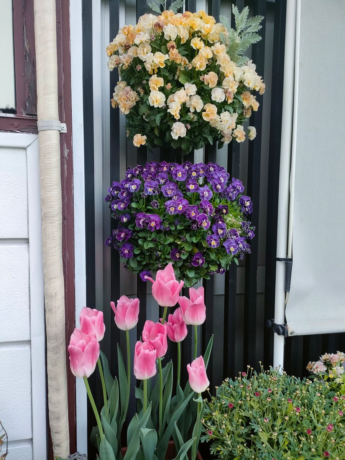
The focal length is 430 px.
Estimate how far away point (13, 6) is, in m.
0.833
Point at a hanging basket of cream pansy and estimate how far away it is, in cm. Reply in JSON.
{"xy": [185, 80], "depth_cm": 88.2}
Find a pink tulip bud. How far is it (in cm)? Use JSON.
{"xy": [82, 353], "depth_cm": 68.5}
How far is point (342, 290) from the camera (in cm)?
112.0
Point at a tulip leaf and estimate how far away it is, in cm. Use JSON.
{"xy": [167, 393], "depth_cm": 84.3}
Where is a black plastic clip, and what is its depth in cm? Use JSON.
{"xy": [287, 271], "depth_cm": 107.8}
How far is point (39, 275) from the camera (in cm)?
88.2
